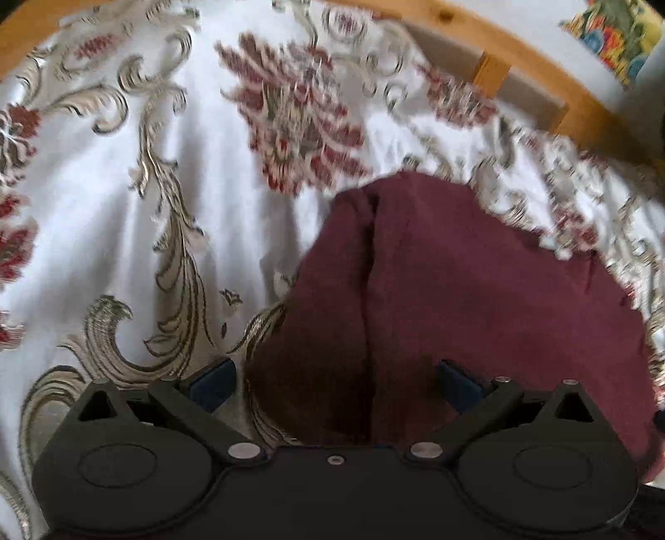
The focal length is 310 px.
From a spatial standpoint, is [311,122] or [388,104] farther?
[388,104]

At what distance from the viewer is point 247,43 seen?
7.72 inches

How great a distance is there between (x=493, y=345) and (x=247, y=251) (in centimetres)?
17.9

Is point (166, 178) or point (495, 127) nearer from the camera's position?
point (166, 178)

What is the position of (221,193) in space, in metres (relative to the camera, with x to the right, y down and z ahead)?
(-0.066, -0.052, 0.166)

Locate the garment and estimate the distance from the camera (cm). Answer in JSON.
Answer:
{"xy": [478, 299], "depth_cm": 22.0}

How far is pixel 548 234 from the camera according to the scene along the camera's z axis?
0.917 feet

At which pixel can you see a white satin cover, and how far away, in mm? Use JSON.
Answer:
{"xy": [124, 207], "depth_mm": 131}

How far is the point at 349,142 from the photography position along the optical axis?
0.263m

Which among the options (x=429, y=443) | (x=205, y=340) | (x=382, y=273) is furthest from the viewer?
(x=382, y=273)

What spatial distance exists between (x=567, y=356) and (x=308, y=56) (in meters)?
0.371

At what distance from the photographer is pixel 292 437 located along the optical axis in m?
0.139

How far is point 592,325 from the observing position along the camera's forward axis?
237 mm

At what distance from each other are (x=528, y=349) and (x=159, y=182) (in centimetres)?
27.8

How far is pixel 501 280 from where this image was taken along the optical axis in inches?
9.33

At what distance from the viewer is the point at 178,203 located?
0.484 feet

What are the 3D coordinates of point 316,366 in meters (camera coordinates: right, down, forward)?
(-0.009, 0.042, 0.154)

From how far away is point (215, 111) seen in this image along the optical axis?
171mm

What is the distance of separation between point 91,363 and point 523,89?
2.033ft
